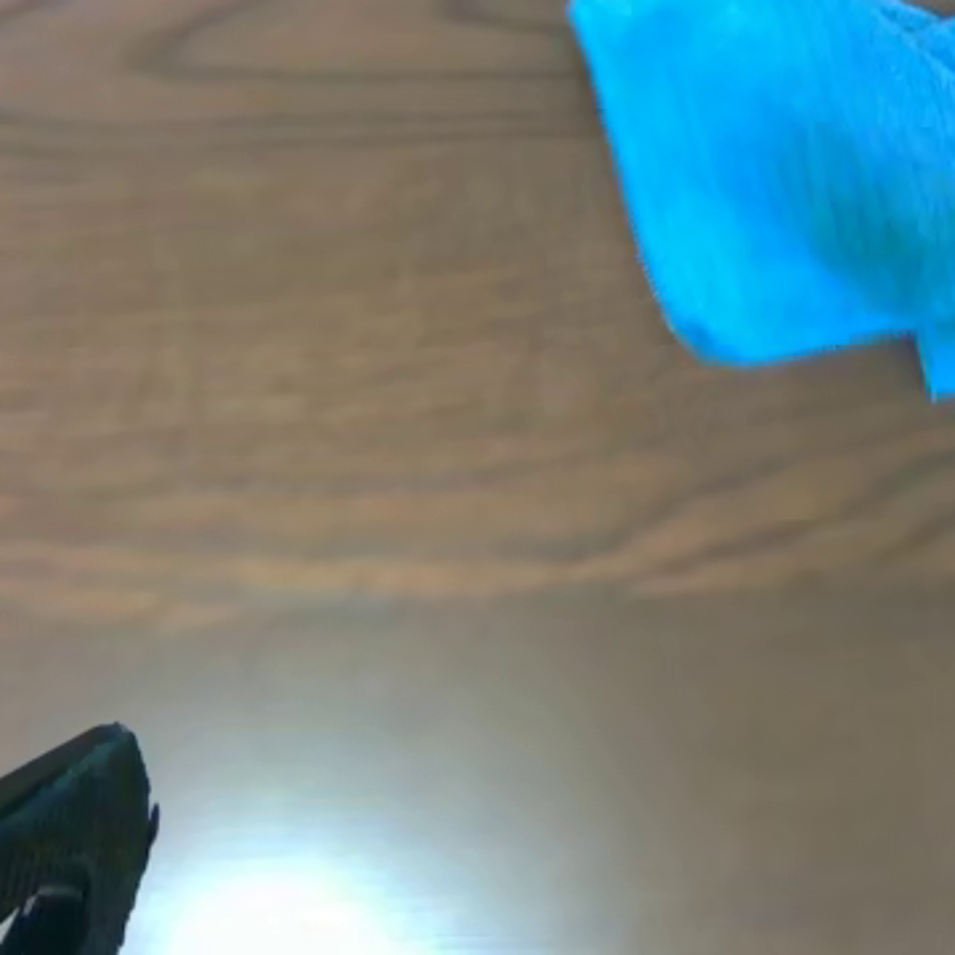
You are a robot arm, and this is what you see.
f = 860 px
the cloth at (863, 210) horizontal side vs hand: right
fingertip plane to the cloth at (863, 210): 25.3 centimeters
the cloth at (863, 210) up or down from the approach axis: up
